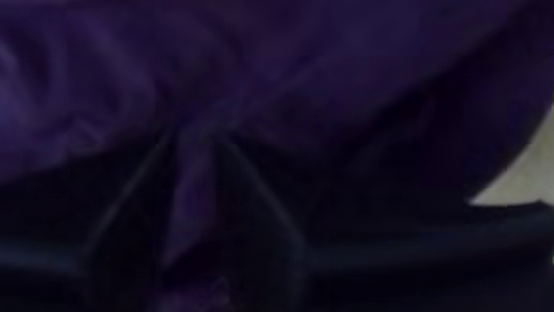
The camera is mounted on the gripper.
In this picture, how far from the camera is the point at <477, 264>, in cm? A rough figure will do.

Approx. 5 centimetres

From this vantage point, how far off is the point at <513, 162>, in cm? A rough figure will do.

Approx. 14 centimetres

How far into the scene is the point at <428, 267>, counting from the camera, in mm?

Approx. 45 millimetres

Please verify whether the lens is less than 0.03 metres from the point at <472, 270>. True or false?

False

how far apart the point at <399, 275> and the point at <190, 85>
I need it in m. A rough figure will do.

Approx. 0.15 metres

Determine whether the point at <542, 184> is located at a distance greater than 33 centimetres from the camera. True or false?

False

